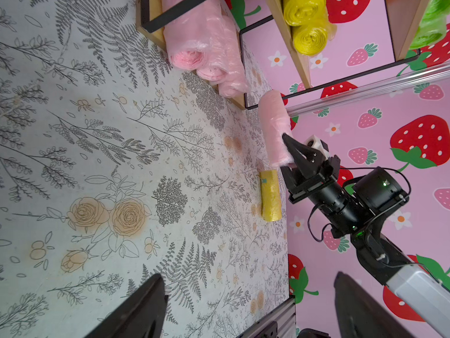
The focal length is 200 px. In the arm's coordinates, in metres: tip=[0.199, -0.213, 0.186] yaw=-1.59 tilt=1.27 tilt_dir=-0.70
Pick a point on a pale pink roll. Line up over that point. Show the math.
Pale pink roll: pixel (187, 35)
Going straight down, the gripper lands at: (70, 267)
Error right in the image ≈ 0.031 m
Error up in the image ≈ 0.262 m
Image right, in the arm's axes = (cos(yaw), sin(yaw)) = (cos(-1.59), sin(-1.59)) = (-0.019, -1.000)
Image up, in the arm's axes = (-sin(yaw), cos(yaw)) = (1.000, -0.019)
Move = error right × image right + error up × image up = 0.031 × (-0.019, -1.000) + 0.262 × (1.000, -0.019) = (0.261, -0.036) m
New position = tip + move = (0.199, -0.213) + (0.261, -0.036) = (0.460, -0.249) m
Length of the move = √(0.261² + (-0.036)²) = 0.263 m
Already lined up (within 0.02 m)? 0.263 ≥ 0.02, so no
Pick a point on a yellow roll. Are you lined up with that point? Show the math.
Yellow roll: pixel (269, 176)
Going straight down, the gripper lands at: (70, 267)
Error right in the image ≈ 0.378 m
Error up in the image ≈ 0.185 m
Image right, in the arm's axes = (cos(yaw), sin(yaw)) = (cos(-1.59), sin(-1.59)) = (-0.019, -1.000)
Image up, in the arm's axes = (-sin(yaw), cos(yaw)) = (1.000, -0.019)
Move = error right × image right + error up × image up = 0.378 × (-0.019, -1.000) + 0.185 × (1.000, -0.019) = (0.178, -0.382) m
New position = tip + move = (0.199, -0.213) + (0.178, -0.382) = (0.377, -0.595) m
Length of the move = √(0.178² + (-0.382)²) = 0.421 m
Lined up (within 0.02 m)? 0.421 ≥ 0.02, so no
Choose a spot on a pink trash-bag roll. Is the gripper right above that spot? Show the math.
Pink trash-bag roll: pixel (273, 114)
Going straight down, the gripper lands at: (70, 267)
Error right in the image ≈ 0.185 m
Error up in the image ≈ 0.224 m
Image right, in the arm's axes = (cos(yaw), sin(yaw)) = (cos(-1.59), sin(-1.59)) = (-0.019, -1.000)
Image up, in the arm's axes = (-sin(yaw), cos(yaw)) = (1.000, -0.019)
Move = error right × image right + error up × image up = 0.185 × (-0.019, -1.000) + 0.224 × (1.000, -0.019) = (0.220, -0.189) m
New position = tip + move = (0.199, -0.213) + (0.220, -0.189) = (0.419, -0.402) m
Length of the move = √(0.220² + (-0.189)²) = 0.290 m
Lined up (within 0.02 m)? 0.290 ≥ 0.02, so no
